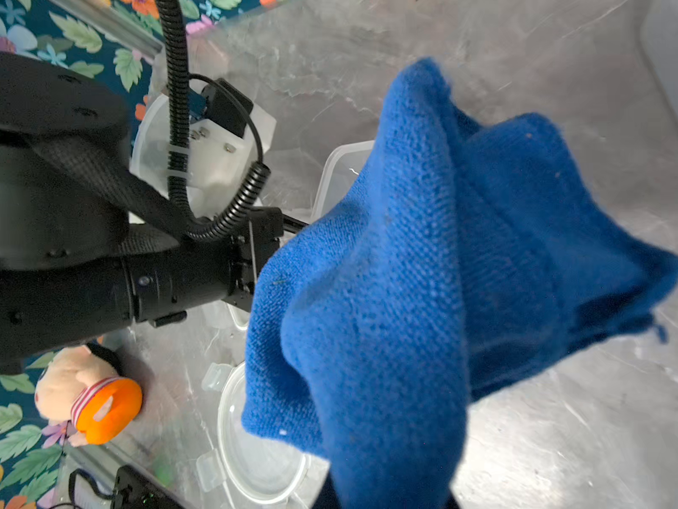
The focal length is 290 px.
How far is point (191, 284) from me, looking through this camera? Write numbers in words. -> eighteen centimetres
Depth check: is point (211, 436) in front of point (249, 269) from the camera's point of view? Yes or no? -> no
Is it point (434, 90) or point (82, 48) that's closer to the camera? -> point (434, 90)
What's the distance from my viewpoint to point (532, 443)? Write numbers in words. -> twenty-two centimetres
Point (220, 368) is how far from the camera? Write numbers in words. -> forty-four centimetres
